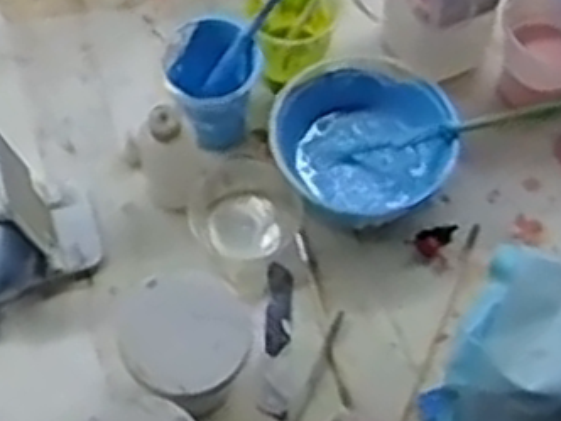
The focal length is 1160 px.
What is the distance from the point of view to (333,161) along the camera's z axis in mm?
759

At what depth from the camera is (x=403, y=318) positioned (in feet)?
2.406

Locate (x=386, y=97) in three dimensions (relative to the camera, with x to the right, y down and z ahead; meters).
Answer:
(0.069, -0.074, 0.757)

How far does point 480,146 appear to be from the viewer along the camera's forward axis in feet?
2.599

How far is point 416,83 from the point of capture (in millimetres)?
751

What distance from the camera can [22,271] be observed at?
2.286 feet

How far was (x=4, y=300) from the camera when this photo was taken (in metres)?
0.706

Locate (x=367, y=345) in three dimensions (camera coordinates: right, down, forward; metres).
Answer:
(0.054, 0.083, 0.726)

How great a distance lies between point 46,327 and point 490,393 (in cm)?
27.5

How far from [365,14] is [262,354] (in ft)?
0.892

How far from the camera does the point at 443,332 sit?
72.5cm

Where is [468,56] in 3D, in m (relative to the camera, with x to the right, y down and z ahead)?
(0.127, -0.104, 0.780)

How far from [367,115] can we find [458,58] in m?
0.080

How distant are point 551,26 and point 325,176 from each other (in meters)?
0.193

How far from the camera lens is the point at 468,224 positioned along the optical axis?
759mm

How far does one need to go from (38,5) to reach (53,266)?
0.223 metres

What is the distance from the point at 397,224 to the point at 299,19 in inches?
6.31

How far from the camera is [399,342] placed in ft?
2.390
